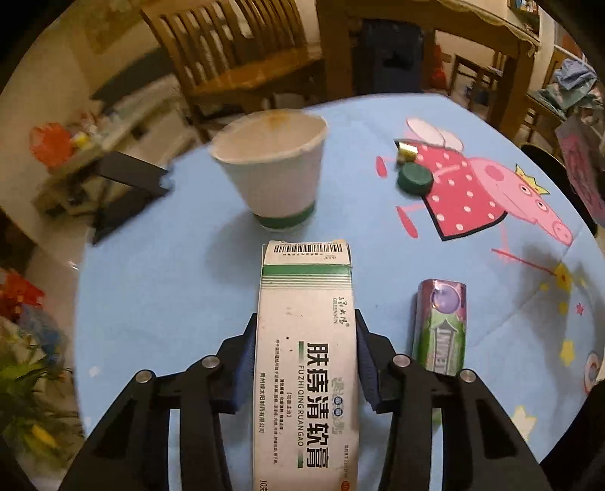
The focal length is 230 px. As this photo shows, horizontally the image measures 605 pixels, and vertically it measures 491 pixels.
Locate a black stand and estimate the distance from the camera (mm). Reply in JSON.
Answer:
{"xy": [124, 192], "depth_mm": 221}

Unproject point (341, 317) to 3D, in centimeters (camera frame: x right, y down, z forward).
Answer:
(1.6, 2.5, 9.9)

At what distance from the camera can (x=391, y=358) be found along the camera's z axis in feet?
0.252

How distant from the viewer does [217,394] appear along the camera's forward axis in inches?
2.47

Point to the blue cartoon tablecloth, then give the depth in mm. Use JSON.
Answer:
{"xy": [170, 287], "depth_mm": 159}

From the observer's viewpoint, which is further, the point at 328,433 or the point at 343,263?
the point at 343,263

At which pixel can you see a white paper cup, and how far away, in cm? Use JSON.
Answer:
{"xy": [274, 170], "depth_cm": 11.5}

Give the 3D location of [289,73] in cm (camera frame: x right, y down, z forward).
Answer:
(-4.8, -60.2, 56.6)

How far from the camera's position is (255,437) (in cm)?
7.2

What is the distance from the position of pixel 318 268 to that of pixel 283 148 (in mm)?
90

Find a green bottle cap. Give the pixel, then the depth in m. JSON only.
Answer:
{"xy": [415, 179], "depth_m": 0.165}

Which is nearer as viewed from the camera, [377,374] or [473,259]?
[377,374]

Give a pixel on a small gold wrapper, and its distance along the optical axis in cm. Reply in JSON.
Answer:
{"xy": [406, 149], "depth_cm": 18.5}

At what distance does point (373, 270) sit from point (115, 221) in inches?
11.24

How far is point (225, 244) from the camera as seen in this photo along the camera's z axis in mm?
171

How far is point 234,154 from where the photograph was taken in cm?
13.4

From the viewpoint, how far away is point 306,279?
111mm

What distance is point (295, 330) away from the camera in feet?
0.318

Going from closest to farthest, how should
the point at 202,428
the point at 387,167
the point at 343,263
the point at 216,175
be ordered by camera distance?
the point at 202,428 → the point at 343,263 → the point at 387,167 → the point at 216,175

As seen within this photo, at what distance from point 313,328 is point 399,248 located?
8.9 centimetres

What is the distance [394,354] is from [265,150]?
0.472 feet

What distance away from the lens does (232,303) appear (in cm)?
14.6
